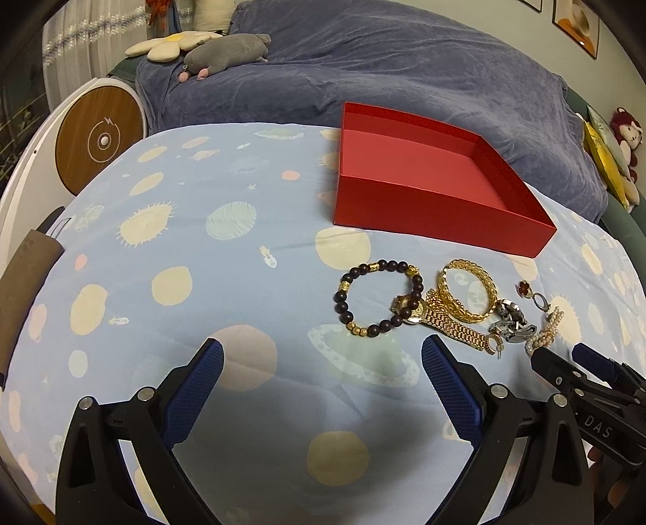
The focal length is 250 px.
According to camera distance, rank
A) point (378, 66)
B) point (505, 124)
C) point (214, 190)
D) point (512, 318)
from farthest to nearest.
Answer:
point (378, 66) > point (505, 124) > point (214, 190) > point (512, 318)

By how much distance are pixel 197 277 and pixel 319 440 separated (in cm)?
13.9

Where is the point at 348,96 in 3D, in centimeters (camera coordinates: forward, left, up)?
(66.0, -7.7, 56.3)

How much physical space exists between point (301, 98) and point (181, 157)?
1.920 feet

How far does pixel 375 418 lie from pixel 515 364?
0.122 m

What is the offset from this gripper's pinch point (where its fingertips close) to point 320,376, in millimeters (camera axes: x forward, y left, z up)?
(6, 2, -26)

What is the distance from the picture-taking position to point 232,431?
0.361 feet

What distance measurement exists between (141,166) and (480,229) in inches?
17.40

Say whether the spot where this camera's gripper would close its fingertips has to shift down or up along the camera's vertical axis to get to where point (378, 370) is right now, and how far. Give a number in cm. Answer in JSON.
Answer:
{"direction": "down", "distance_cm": 2.5}

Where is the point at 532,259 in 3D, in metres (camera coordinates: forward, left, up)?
(0.215, -0.240, 0.015)

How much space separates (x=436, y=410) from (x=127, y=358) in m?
0.204

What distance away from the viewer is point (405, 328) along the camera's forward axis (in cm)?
15.9

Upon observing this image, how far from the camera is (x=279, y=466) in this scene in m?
0.101

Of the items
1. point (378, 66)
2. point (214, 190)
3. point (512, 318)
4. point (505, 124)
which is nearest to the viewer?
point (512, 318)

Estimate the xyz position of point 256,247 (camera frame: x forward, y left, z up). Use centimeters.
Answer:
(19.2, 5.4, 1.9)

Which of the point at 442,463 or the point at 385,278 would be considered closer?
the point at 442,463

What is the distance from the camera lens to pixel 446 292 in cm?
17.1

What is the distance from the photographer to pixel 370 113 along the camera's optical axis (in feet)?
1.080

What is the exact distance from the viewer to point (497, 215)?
0.603 ft

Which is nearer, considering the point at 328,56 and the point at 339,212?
the point at 339,212

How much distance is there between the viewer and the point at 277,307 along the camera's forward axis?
0.532ft

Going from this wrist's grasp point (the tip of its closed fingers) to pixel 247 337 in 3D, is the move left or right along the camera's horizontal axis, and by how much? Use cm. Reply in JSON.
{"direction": "left", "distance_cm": 4.7}

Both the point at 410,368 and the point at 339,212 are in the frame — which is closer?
the point at 410,368

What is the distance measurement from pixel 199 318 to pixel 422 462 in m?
0.166

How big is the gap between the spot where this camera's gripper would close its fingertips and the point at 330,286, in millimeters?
52

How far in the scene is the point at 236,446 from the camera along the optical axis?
10.5 cm

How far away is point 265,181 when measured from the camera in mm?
247
